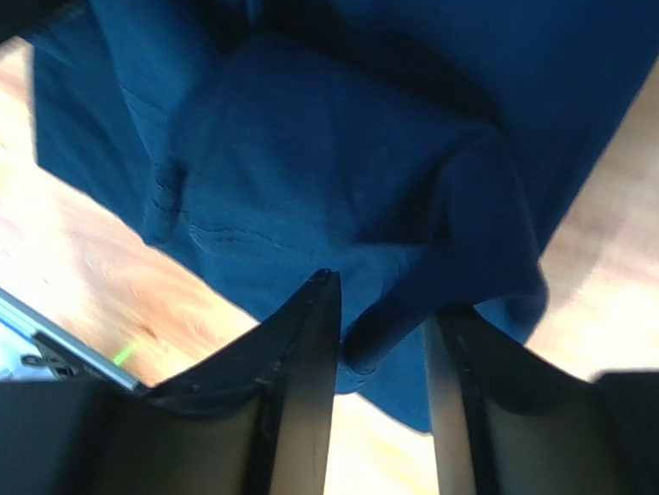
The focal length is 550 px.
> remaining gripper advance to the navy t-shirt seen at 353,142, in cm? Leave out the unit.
2
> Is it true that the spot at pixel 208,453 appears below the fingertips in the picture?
yes
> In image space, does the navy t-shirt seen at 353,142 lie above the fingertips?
yes
